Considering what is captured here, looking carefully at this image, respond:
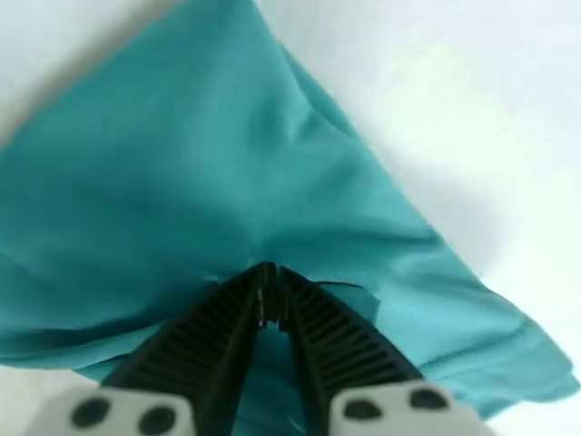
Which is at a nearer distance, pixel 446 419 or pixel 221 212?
pixel 446 419

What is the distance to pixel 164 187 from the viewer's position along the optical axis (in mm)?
137

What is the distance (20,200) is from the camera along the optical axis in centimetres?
13.2

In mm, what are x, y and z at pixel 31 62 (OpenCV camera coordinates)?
(-89, -52, 144)

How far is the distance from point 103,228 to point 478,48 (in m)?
0.151

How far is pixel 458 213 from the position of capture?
0.170m

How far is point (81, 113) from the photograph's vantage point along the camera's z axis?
0.130m

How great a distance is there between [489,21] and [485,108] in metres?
0.032

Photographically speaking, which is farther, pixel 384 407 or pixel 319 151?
pixel 319 151

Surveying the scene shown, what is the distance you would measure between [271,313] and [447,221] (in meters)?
0.089

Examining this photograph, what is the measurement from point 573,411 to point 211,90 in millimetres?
221

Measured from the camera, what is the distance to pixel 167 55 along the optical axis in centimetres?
12.8

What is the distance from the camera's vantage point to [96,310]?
5.61 inches

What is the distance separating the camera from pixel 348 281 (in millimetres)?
148

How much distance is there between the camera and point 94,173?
13.5 centimetres

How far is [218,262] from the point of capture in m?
0.146

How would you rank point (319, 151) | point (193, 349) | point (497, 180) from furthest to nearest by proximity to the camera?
point (497, 180) > point (319, 151) > point (193, 349)

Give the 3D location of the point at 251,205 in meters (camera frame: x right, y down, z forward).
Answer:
(-0.012, -0.002, 0.141)

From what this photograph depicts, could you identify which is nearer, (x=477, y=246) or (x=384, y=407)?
(x=384, y=407)

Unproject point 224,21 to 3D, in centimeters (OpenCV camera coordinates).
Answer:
(-1.8, -5.7, 12.5)

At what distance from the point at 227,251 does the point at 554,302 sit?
147 millimetres

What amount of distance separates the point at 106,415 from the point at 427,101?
0.145 meters

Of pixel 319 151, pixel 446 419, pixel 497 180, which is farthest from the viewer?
pixel 497 180
